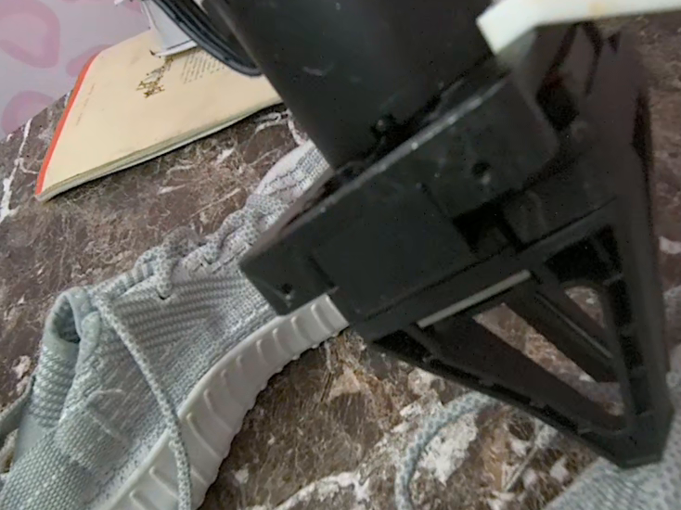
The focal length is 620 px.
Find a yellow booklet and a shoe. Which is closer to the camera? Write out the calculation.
Yellow booklet: pixel (145, 103), depth ≈ 45.2 cm
Shoe: pixel (163, 347), depth ≈ 23.4 cm
Comparison: 23.4 < 45.2
Answer: shoe
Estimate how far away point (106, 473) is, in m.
0.23
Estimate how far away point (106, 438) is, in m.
0.22
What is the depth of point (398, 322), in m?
0.13
